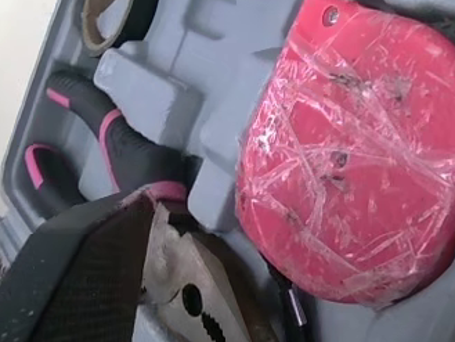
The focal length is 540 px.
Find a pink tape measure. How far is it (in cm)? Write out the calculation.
Location: (367, 161)
Edges: (309, 293), (420, 22)
Size in pixels = √((420 − 309)² + (293 − 22)²) = 293 px
Actual size ≈ 5.1 cm
Depth = focal length × actual size / size in pixels = 540 × 5.1 / 293 = 9.4 cm
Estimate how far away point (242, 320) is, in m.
0.115
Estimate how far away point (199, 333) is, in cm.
12.3
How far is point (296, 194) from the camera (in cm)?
10.0
